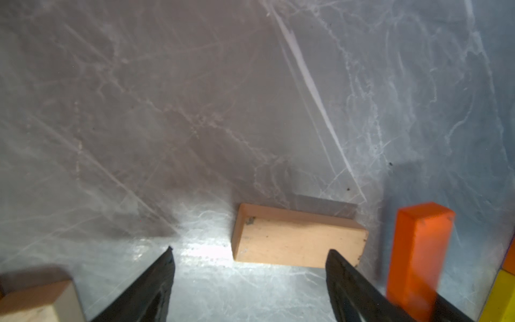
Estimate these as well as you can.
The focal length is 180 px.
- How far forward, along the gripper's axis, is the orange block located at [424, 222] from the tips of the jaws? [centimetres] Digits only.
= 1.8
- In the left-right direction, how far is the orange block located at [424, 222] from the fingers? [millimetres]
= 104 to the right
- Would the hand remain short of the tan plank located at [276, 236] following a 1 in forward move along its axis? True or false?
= false
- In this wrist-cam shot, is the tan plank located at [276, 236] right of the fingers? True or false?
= true
